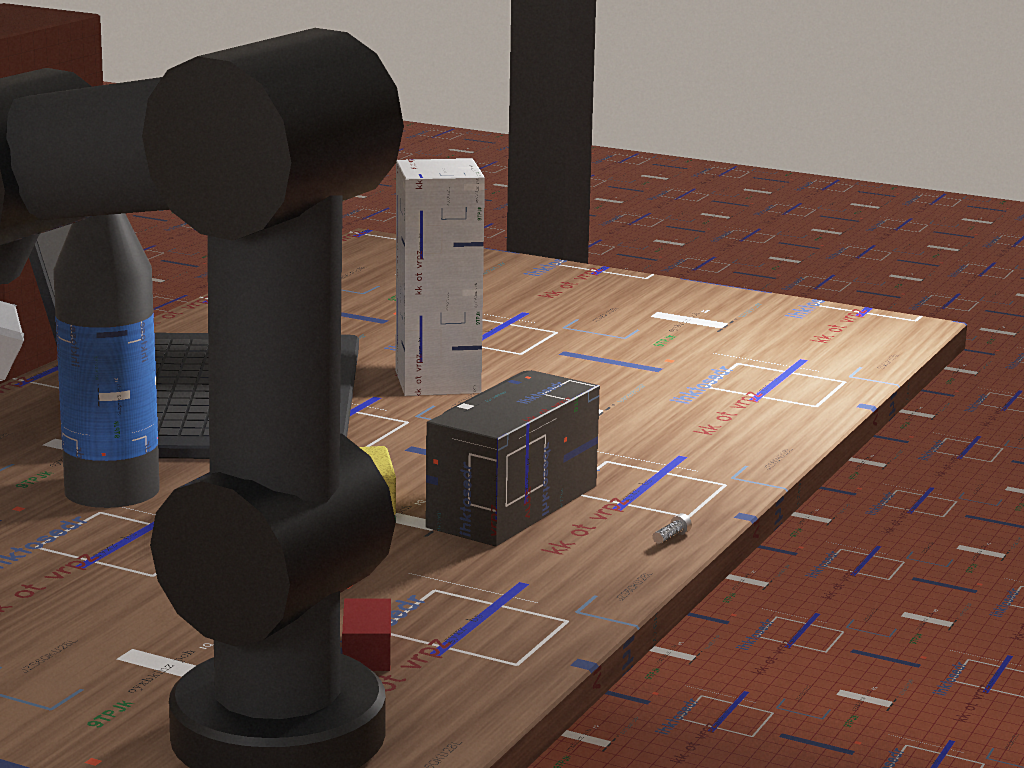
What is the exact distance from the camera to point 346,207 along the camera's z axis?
5853mm

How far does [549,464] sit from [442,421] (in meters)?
0.099

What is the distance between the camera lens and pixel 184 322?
221.9cm

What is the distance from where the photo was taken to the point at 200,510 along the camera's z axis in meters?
1.305

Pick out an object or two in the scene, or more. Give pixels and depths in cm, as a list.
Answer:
- box [439,276]: 198.9 cm
- bottle [106,364]: 171.9 cm

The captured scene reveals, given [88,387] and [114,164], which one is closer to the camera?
[114,164]

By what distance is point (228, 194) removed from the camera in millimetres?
1229

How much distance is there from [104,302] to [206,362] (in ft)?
1.191

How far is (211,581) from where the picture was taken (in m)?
1.316

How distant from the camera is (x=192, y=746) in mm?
1349

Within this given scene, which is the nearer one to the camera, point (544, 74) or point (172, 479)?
point (172, 479)

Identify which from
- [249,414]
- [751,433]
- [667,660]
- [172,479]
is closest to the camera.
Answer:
[249,414]

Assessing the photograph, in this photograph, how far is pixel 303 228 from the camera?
4.115 ft

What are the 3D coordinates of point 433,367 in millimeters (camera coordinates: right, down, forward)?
(-71, -15, 2016)

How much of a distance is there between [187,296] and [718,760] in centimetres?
237.5

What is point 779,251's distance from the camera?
552.3 centimetres

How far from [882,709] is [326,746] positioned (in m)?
1.987

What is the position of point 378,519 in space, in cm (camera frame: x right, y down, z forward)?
(-8.2, 8.3, 136.1)
